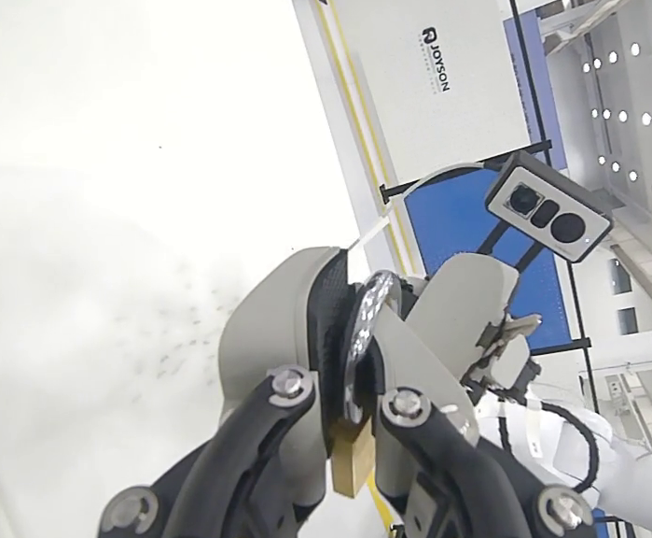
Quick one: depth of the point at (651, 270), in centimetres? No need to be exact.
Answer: Approx. 609cm
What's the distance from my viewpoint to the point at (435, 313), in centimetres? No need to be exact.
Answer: Approx. 17cm
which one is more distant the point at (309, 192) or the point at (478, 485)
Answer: The point at (309, 192)
